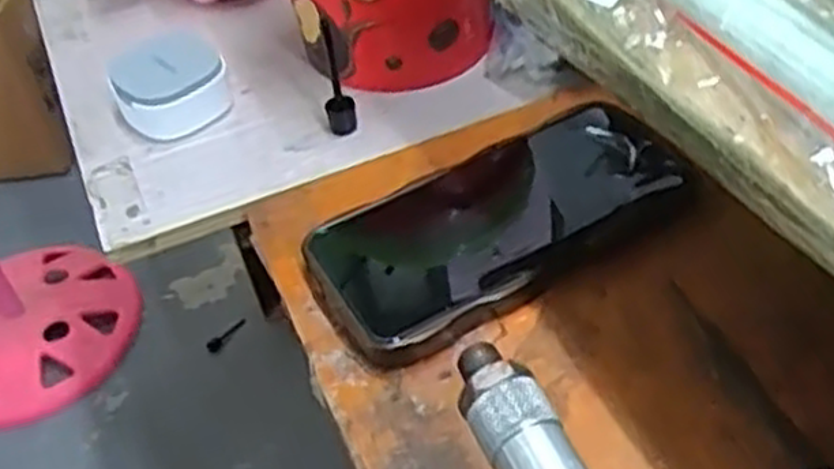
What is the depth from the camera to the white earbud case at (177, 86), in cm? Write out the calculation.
Opposite edges: (116, 104), (227, 67)
True size across the view ≈ 6.0 cm
Size in the image = √((227 − 116)² + (104 − 67)²) = 117 px
Focal length ≈ 950 px
Distance = focal length × true size / size in the image = 950 × 6.0 / 117 = 48.7 cm
